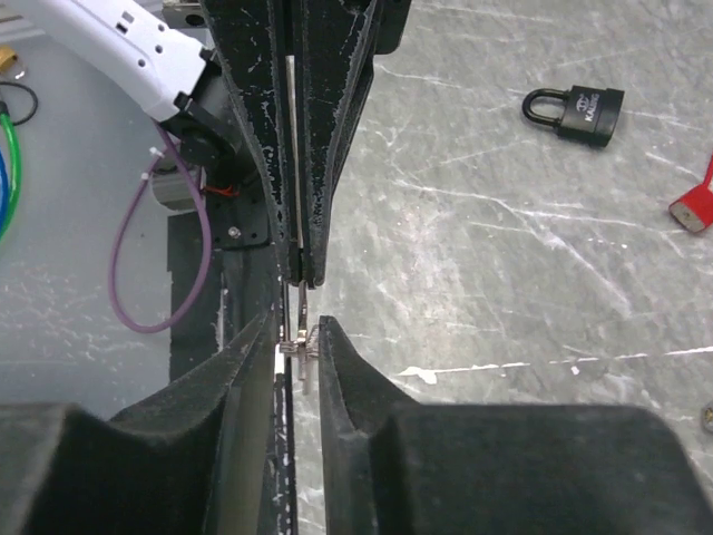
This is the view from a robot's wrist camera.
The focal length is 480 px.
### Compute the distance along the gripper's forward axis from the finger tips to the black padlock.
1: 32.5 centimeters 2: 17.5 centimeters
1

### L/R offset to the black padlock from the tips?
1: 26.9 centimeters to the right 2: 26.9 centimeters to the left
1

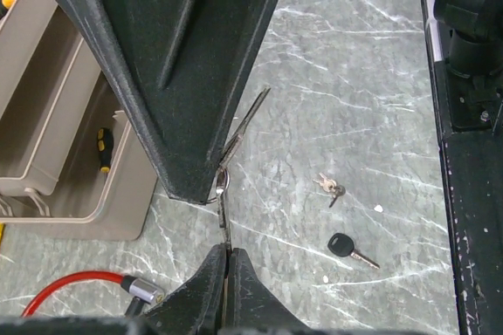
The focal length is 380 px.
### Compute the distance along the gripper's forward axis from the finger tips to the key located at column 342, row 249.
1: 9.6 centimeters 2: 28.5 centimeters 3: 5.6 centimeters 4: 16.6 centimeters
4

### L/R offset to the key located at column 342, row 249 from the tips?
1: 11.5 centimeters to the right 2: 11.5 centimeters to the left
1

